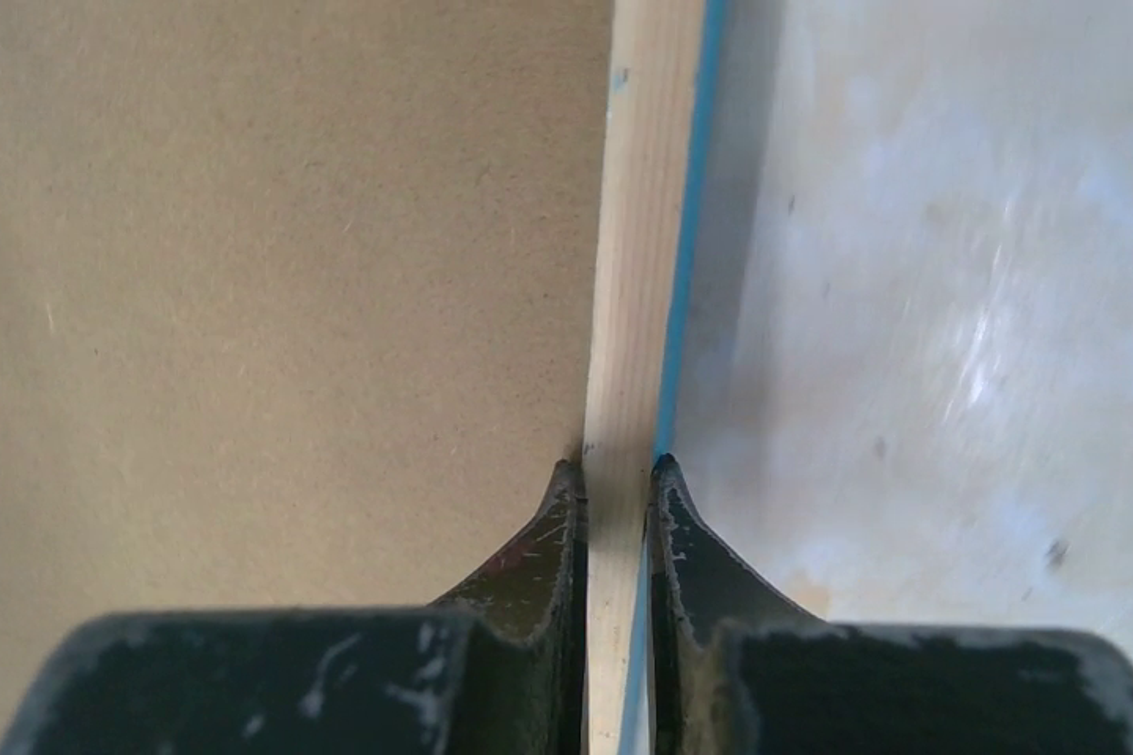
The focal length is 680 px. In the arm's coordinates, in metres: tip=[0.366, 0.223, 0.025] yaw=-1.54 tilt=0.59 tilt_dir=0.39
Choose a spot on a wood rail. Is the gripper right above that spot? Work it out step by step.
Wood rail: pixel (645, 236)
Where the gripper would land: (634, 460)
Error right in the image ~ 0.004 m
Error up in the image ~ 0.052 m
Image right, in the arm's axes = (cos(yaw), sin(yaw)) = (cos(-1.54), sin(-1.54)) = (0.031, -1.000)
Image up, in the arm's axes = (-sin(yaw), cos(yaw)) = (1.000, 0.031)
Move = error right * image right + error up * image up = 0.004 * (0.031, -1.000) + 0.052 * (1.000, 0.031) = (0.052, -0.002) m
Target = tip + move = (0.366, 0.223) + (0.052, -0.002) = (0.418, 0.221) m
Distance to move = sqrt(0.052**2 + (-0.002)**2) = 0.052 m
Lined up (within 0.02 m)? 0.052 >= 0.02, so no
